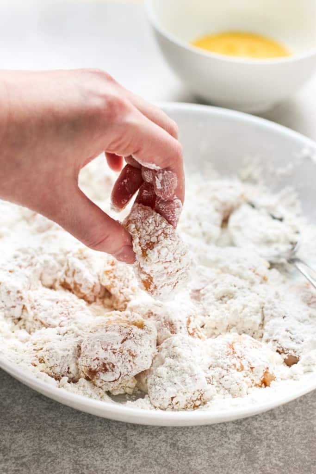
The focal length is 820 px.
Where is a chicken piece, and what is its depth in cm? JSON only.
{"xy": [157, 252], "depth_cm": 43.2}
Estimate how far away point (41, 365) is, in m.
0.42
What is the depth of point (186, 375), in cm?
42.0
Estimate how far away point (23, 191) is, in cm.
37.5
